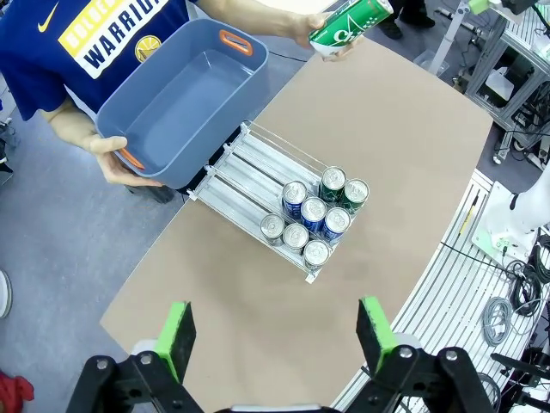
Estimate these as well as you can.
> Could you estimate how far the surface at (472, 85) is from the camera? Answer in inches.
About 61.8 in.
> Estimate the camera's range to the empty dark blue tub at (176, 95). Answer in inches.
About 22.8 in.
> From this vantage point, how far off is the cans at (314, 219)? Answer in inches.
About 23.7 in.
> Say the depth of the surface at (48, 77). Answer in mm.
About 472 mm.
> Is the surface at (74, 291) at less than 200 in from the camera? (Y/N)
Y.
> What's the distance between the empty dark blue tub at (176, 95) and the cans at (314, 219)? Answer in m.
About 0.374 m.
